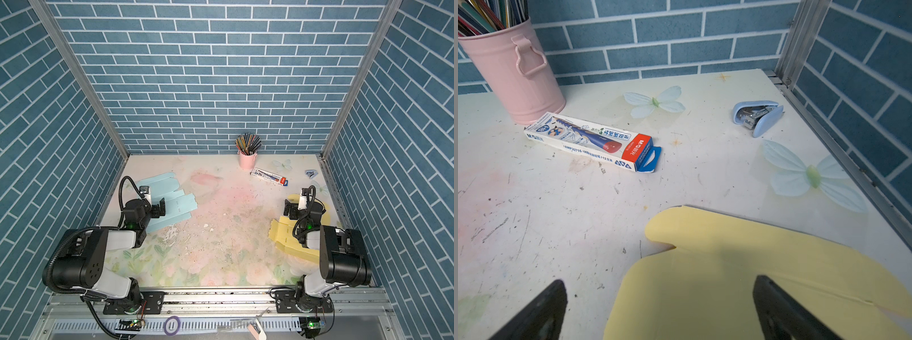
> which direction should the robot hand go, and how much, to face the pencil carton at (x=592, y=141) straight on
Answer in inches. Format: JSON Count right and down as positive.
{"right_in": -3.2, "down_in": -0.5}
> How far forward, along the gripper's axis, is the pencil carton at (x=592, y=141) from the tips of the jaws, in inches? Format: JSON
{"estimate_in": 7.3}
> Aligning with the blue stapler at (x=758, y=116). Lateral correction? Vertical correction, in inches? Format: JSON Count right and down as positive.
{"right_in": 5.4, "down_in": -1.6}
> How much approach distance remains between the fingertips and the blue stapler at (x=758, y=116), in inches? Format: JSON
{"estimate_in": 7.8}
